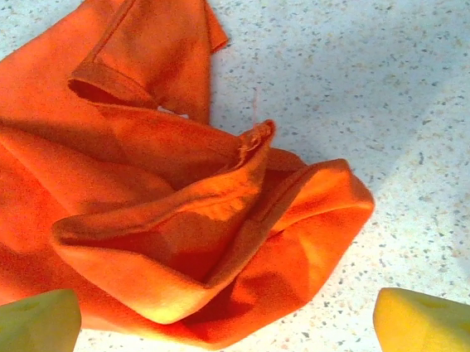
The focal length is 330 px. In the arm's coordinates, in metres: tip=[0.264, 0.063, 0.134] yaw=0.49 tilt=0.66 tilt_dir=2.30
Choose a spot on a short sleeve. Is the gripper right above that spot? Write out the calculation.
Short sleeve: at (149, 50)
Spot straight below the gripper: (256, 272)
Offset right in the picture ≈ -0.065 m
Offset up in the picture ≈ 0.144 m
Picture right, in the arm's axes = (cos(yaw), sin(yaw)) = (cos(0.49), sin(0.49)) = (0.882, 0.471)
Picture up, in the arm's axes = (-sin(yaw), cos(yaw)) = (-0.471, 0.882)
Move = offset right × picture right + offset up × picture up = -0.065 × (0.882, 0.471) + 0.144 × (-0.471, 0.882) = (-0.125, 0.096) m
Target = tip + move = (0.264, 0.063) + (-0.125, 0.096) = (0.139, 0.159) m
Distance to move = √((-0.125)² + 0.096²) = 0.158 m
Lined up (within 0.02 m)? 0.158 ≥ 0.02, so no
